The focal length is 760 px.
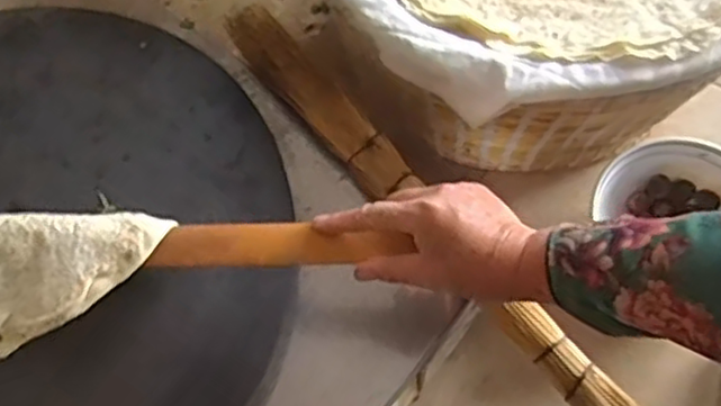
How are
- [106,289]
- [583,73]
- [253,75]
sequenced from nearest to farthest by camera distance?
1. [106,289]
2. [583,73]
3. [253,75]

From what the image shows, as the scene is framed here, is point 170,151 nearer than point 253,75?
Yes

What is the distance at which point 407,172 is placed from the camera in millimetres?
672

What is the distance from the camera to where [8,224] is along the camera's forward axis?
56.5cm

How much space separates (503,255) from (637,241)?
0.280ft

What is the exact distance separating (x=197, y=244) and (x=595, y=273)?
28.2 cm

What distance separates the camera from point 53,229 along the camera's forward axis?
56.1 centimetres

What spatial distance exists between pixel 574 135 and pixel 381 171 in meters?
0.212

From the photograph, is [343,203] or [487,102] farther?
[343,203]

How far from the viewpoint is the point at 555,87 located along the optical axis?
606 millimetres

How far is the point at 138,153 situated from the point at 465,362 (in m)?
0.395

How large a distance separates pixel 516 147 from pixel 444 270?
0.317 meters

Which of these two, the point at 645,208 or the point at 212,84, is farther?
the point at 645,208

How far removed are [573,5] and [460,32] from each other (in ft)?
0.355

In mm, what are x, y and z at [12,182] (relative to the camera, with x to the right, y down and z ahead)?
(-313, -18, 684)

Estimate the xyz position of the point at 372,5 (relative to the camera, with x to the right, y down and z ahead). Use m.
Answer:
(0.011, -0.167, 0.639)

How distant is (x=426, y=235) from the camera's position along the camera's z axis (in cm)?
52.1

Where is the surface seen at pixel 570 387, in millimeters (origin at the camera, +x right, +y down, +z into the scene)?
(165, 145, 592)

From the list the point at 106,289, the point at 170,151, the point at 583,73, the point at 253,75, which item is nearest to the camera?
the point at 106,289

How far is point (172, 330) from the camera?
60.9 cm

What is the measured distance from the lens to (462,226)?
514mm

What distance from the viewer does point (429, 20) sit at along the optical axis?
64.3cm

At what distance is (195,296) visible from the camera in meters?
0.618
